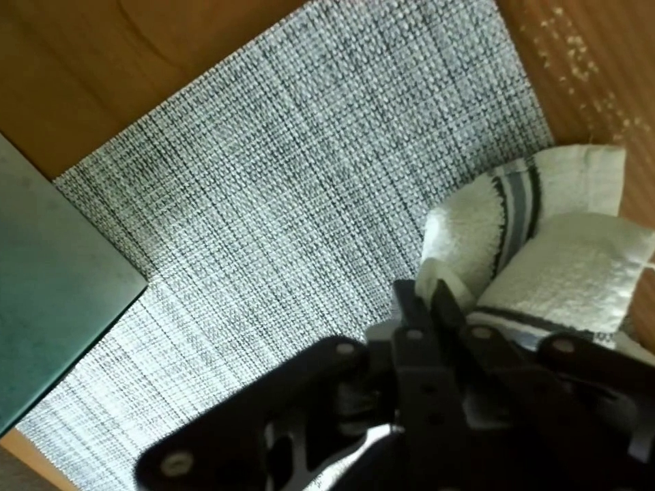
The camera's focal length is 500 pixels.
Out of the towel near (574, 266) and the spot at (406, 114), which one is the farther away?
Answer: the spot at (406, 114)
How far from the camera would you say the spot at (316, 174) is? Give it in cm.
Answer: approximately 21.4 cm
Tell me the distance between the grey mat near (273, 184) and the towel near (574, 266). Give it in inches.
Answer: approximately 4.8 in
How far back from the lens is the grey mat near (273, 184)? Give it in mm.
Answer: approximately 219 mm
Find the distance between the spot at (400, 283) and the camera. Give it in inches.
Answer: approximately 6.3 in
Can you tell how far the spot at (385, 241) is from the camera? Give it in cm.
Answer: approximately 22.1 cm
